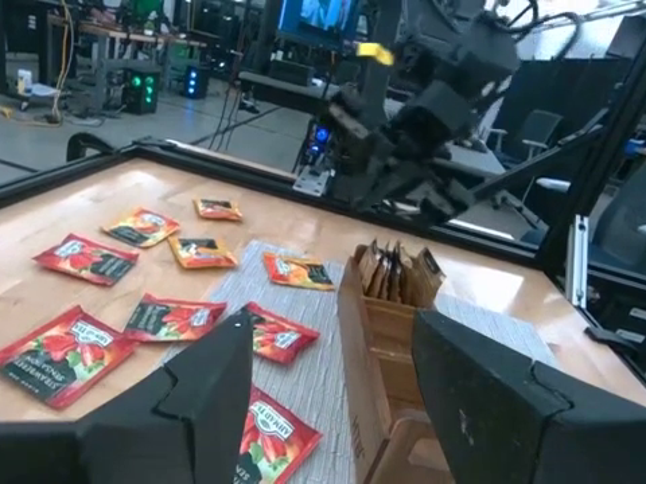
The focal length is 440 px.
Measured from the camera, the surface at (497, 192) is seven hundred fifty-two millimetres away.
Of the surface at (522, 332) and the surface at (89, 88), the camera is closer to the surface at (522, 332).
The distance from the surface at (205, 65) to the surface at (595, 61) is three thousand ninety-nine millimetres.
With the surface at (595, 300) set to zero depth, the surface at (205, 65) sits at three thousand three hundred eighty-one millimetres.
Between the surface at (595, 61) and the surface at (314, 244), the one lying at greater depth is the surface at (595, 61).
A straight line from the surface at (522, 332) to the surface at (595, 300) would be two hundred forty-nine millimetres long.
